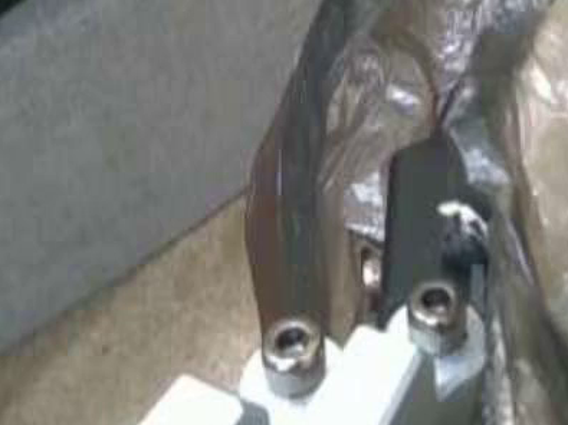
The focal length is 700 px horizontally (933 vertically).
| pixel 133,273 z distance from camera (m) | 0.514 |
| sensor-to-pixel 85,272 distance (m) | 0.489 |
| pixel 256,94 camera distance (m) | 0.484 |
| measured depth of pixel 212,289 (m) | 0.501 |
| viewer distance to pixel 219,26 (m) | 0.435 |
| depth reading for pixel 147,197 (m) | 0.480 |
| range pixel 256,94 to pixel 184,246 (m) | 0.100 |
